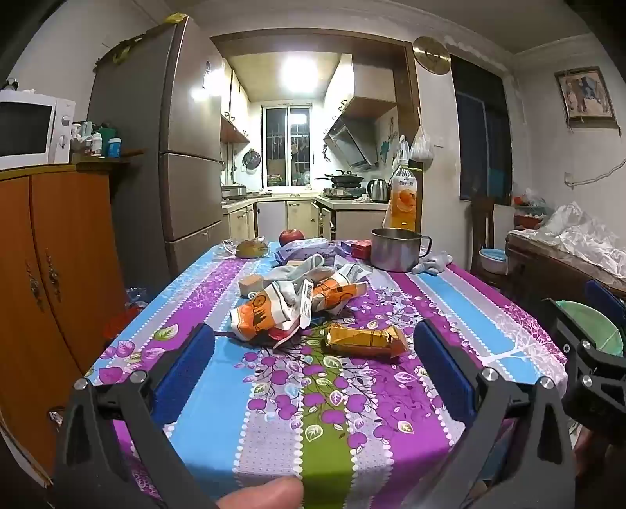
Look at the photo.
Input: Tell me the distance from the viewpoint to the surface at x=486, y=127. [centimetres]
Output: 149.7 cm.
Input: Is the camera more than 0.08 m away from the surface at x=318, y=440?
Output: Yes.
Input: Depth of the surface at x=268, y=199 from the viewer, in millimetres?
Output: 3123 mm.
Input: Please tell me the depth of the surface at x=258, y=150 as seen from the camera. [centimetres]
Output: 332.8 cm.
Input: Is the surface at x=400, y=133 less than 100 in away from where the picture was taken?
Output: Yes.
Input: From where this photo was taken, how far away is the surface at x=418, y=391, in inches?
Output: 8.9 in.
